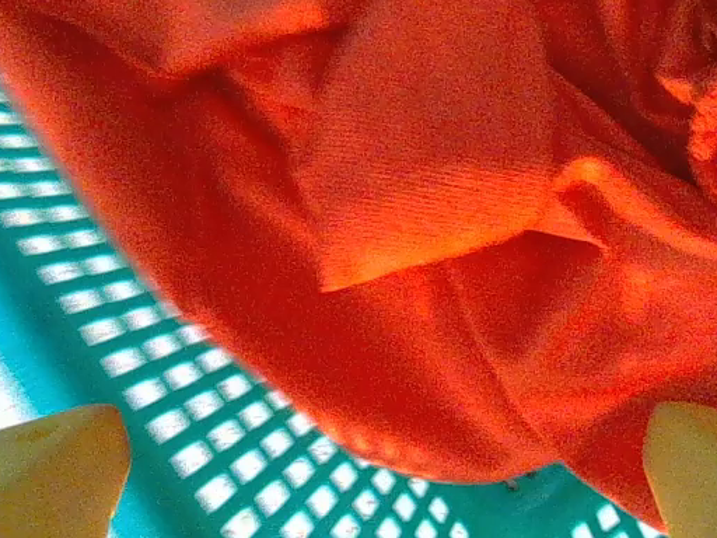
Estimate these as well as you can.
### Pushing it toward the image centre, which direction does the basket at pixel (94, 307) go: right or left?
right

### Which side edge, left or right, could the basket at pixel (94, 307) reach only after the longer sideways trip?
right

